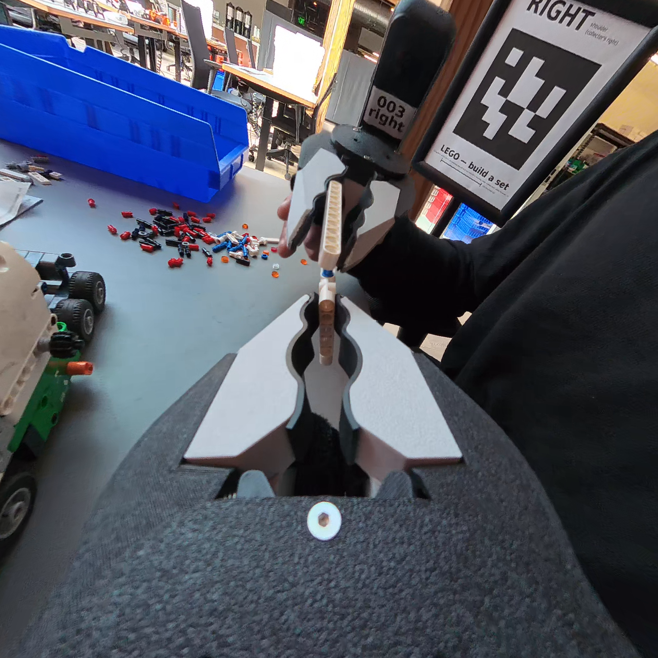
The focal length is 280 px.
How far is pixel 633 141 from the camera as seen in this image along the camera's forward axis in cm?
425.3

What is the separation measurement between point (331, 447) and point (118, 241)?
0.292 meters

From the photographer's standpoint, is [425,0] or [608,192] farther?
[608,192]

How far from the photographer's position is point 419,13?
170 millimetres

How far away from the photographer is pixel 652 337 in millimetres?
197

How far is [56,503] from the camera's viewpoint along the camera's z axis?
132 millimetres

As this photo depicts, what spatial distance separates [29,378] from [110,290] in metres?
0.138

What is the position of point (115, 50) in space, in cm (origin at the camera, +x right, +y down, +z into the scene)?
(-257.1, -336.0, 332.8)

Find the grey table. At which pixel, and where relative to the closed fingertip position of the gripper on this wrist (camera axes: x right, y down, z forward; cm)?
[160,320], offset (-14.0, 0.7, 7.7)

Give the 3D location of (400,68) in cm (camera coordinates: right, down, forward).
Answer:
(5.1, -18.5, 19.6)

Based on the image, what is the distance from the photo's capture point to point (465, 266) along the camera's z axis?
0.417 m

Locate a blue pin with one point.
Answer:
(327, 273)

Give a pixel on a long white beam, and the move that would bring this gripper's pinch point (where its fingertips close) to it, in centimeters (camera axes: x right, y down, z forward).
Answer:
(326, 331), offset (-0.1, 1.6, -1.8)

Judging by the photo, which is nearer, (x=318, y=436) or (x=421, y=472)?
(x=421, y=472)

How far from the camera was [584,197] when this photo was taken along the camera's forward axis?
30.0 cm

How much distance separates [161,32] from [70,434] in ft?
17.181

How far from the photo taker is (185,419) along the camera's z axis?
0.238 feet

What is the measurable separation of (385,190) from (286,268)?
173 millimetres

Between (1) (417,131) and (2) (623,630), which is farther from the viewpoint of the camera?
(1) (417,131)

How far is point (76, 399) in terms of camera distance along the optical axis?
16.7 cm
